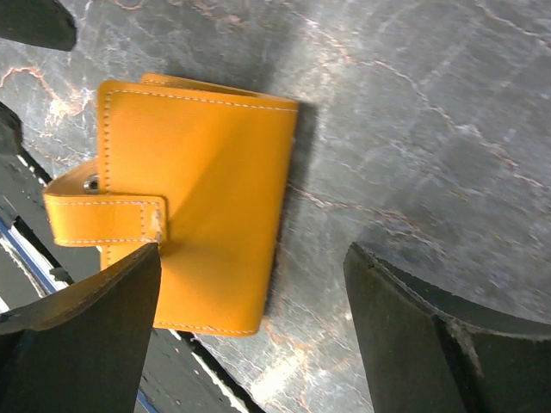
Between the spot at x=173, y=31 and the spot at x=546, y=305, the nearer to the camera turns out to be the spot at x=546, y=305.
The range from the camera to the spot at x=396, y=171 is 14.1 cm.
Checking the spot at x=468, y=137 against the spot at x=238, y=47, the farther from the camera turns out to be the spot at x=238, y=47.
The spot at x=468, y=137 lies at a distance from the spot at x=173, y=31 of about 13.2 cm.
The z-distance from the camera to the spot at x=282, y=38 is 14.8 cm.
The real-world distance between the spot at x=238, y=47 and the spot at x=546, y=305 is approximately 15.0 cm.
